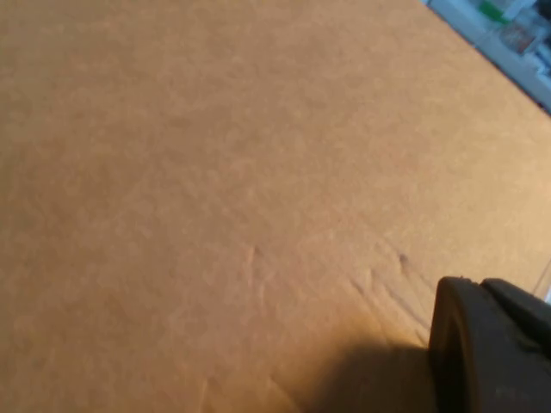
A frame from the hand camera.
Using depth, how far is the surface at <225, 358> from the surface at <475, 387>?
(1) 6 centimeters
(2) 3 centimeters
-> 1
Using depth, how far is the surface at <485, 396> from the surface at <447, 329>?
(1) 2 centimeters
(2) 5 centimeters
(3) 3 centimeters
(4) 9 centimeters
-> 3
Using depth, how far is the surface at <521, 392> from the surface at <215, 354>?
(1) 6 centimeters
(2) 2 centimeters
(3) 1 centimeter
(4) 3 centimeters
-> 1
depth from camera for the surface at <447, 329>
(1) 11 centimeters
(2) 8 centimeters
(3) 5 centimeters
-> 1
